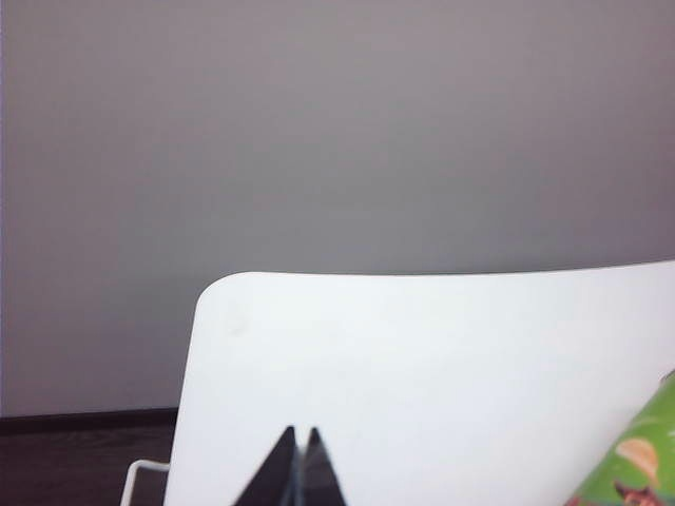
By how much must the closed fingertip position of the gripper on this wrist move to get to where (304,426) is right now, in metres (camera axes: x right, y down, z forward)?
(-0.020, 0.081, 0.237)

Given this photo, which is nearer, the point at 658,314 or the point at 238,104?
the point at 658,314

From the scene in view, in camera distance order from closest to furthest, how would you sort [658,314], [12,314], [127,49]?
[658,314]
[127,49]
[12,314]

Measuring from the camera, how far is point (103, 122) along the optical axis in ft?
2.182

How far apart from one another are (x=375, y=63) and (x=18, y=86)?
471 mm

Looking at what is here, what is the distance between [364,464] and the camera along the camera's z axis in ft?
1.019

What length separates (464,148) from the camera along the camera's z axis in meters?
0.759

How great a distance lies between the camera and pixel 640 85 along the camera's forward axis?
0.733 meters

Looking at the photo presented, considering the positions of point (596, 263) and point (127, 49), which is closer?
point (127, 49)

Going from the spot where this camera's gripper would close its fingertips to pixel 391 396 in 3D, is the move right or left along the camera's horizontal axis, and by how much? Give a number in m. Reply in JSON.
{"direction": "right", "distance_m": 0.043}

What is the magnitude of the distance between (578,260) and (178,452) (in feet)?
2.820

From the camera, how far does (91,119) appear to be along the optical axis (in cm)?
66.1

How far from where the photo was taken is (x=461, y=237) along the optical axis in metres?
0.873

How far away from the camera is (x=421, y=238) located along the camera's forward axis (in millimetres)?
863

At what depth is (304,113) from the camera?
2.269 ft

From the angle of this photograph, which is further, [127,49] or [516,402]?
[127,49]

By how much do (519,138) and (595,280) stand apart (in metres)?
0.338

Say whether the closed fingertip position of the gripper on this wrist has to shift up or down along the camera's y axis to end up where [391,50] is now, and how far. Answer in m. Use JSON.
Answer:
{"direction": "up", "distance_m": 0.316}

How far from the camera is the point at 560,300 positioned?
468 mm

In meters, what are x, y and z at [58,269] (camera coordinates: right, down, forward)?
(-0.482, 0.025, 0.807)

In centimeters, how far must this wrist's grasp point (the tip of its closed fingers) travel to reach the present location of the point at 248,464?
23.8

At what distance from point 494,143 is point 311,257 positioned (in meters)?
0.361

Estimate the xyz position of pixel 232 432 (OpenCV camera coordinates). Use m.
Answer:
(-0.077, 0.121, 0.324)

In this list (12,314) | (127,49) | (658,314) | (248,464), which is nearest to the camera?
(248,464)

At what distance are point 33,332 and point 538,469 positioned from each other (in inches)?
35.68

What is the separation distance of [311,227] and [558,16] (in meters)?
0.474

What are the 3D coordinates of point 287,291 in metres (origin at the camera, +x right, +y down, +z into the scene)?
(-0.056, 0.036, 0.455)
